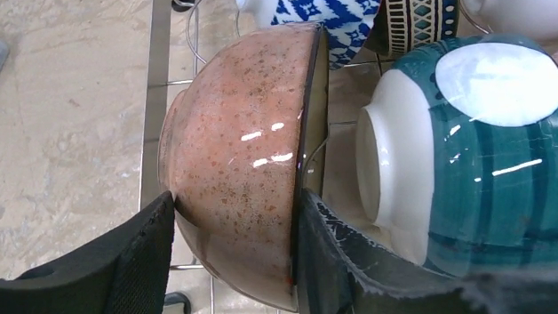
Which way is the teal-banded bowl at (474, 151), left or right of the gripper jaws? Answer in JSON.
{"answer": "right"}

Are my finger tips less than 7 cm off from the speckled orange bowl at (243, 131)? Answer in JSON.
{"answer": true}

